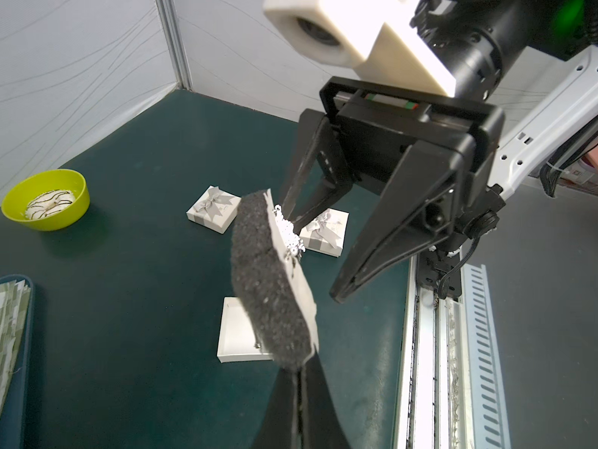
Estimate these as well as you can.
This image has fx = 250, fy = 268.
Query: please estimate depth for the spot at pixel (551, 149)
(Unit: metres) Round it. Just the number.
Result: 0.34
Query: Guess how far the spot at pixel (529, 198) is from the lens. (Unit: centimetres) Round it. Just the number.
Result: 58
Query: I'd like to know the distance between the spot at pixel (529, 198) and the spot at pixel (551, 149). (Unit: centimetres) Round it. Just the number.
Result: 30
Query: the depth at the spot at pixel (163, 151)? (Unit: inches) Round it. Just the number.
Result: 23
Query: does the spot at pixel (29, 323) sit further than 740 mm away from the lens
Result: nope
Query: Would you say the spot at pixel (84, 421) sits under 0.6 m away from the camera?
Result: yep
